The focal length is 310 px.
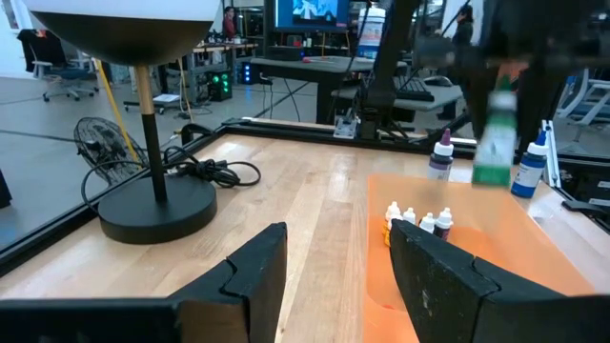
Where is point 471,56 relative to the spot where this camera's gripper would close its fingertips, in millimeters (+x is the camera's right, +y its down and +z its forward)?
(145, -131, 180)

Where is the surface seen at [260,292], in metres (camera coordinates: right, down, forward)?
(-0.010, 0.026, 0.069)

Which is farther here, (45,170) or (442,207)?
(45,170)

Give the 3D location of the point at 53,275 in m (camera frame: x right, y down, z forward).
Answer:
(-0.269, 0.107, 0.323)

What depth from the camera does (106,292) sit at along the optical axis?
306mm

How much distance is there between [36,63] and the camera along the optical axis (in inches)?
183.65

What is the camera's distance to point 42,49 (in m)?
4.626

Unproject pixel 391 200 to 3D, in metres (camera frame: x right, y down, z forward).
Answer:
(0.121, 0.038, 0.446)

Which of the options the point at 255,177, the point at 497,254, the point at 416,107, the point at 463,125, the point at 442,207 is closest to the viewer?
the point at 497,254

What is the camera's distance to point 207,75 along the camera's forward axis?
4289mm

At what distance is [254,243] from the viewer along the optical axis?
0.085 meters

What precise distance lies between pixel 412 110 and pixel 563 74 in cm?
73.5

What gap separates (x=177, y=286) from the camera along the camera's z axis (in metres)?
0.320

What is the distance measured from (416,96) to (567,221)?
628 mm

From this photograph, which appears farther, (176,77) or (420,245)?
(176,77)

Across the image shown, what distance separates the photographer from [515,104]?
11.72 inches

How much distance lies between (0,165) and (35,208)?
3.431ft

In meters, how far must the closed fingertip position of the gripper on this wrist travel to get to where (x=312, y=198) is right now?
0.401

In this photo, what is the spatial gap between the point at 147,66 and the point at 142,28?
6.9 cm

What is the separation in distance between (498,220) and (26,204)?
8.954 ft

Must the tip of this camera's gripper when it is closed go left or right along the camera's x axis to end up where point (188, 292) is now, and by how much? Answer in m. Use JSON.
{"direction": "left", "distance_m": 0.033}

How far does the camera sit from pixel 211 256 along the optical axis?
0.365 m

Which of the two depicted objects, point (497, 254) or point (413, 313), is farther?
point (497, 254)

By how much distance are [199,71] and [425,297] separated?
4.624 meters

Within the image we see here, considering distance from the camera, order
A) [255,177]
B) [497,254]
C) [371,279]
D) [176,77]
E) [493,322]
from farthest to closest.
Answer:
[176,77], [255,177], [497,254], [371,279], [493,322]

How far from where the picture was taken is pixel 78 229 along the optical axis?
0.400 metres

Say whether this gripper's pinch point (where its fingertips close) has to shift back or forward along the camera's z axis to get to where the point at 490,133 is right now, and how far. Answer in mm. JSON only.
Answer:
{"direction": "forward", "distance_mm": 199}
